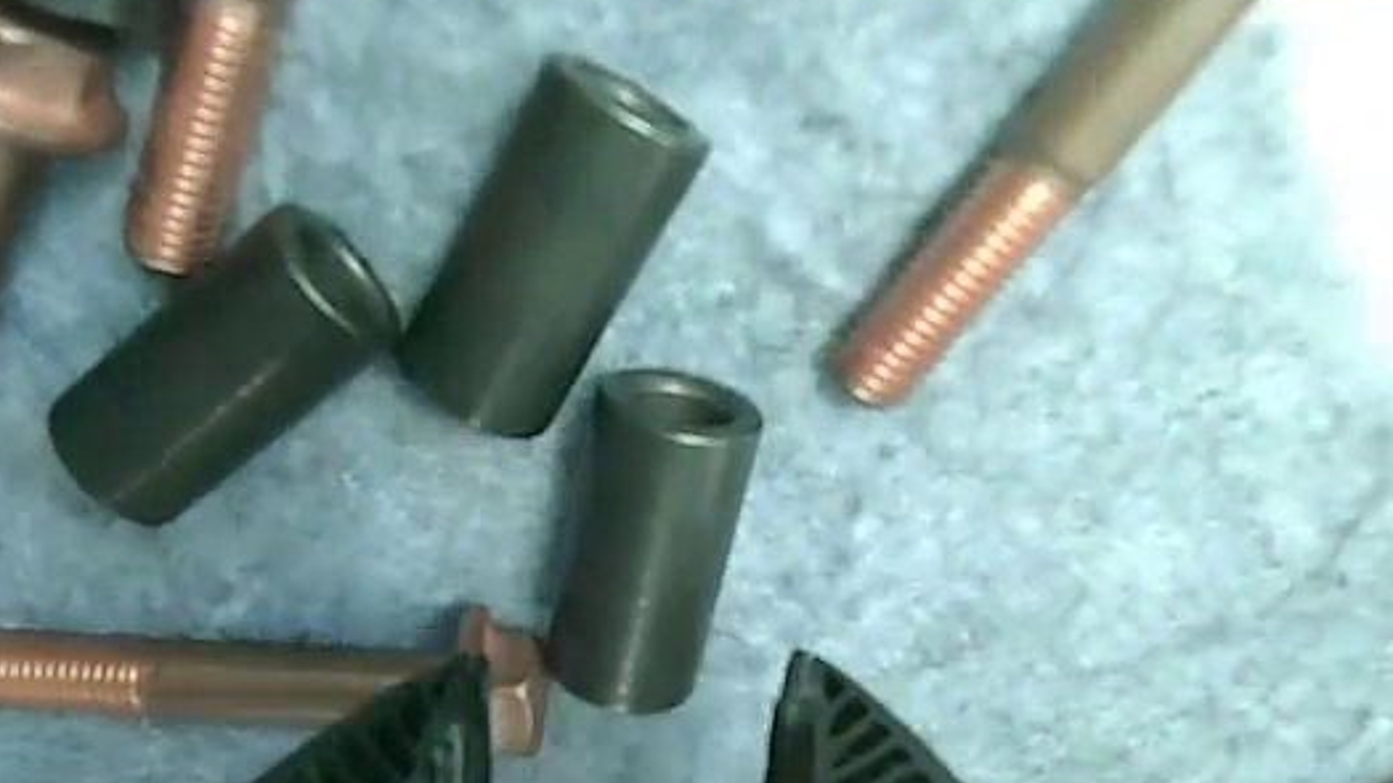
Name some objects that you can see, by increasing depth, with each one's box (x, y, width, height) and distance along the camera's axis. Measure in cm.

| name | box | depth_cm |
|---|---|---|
| black metal cylinder | [401, 56, 307, 382] | 10.8 |
| black metal cylinder | [48, 204, 353, 322] | 11.4 |
| black metal cylinder | [547, 369, 215, 345] | 11.9 |

